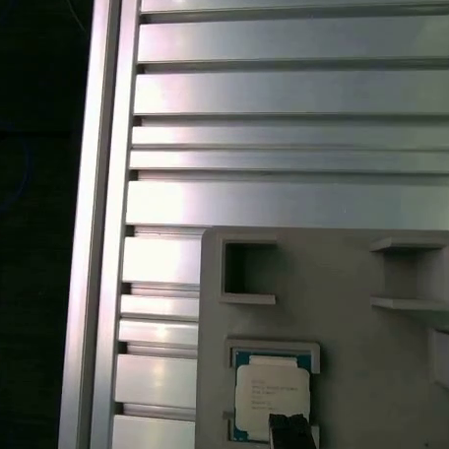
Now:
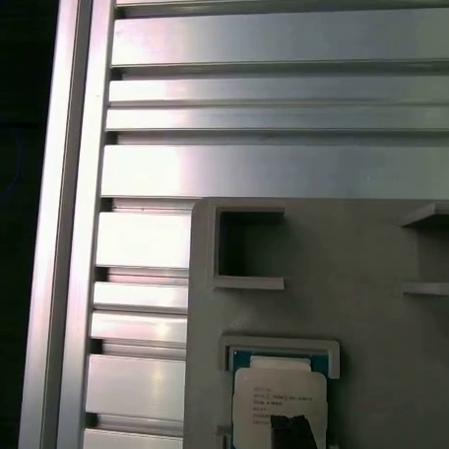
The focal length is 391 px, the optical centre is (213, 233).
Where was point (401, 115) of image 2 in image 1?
[374, 156]
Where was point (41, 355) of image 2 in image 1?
[77, 356]
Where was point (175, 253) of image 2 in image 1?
[188, 271]
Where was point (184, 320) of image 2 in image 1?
[196, 326]
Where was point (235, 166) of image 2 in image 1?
[237, 200]
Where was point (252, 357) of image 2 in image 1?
[251, 357]
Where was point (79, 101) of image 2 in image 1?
[107, 145]
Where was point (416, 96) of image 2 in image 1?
[386, 141]
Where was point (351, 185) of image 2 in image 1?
[332, 215]
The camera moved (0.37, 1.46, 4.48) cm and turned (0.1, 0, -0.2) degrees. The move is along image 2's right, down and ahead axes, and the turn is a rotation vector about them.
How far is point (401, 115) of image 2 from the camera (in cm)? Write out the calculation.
Same point in image 1: (374, 156)
Lens distortion: small
Corrected for the turn = (374, 156) rotated by (-0.1, 0, 0.2) degrees = (374, 157)
Shift in y = 157 - 115 = 42 px
Pixels from centre = 157 - 233 = -76 px
Depth = (focal length · move down - pixels from centre · move ahead) / shift = (391 · 1.46 - (-76) · 4.48) / 42 = (570.86 - (-340.48)) / 42 = 911.34 / 42 = 21.7 cm
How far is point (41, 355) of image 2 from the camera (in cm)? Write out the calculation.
Same point in image 1: (77, 356)
Lens distortion: small
Corrected for the turn = (77, 356) rotated by (-0.1, 0, 0.2) degrees = (76, 356)
Shift in x = 76 - 41 = 35 px
Pixels from centre = 76 - 213 = -137 px
Depth = (focal length · move right - pixels from centre · move ahead) / shift = (391 · 0.37 - (-137) · 4.48) / 35 = (144.67 - (-613.76)) / 35 = 758.43 / 35 = 21.7 cm
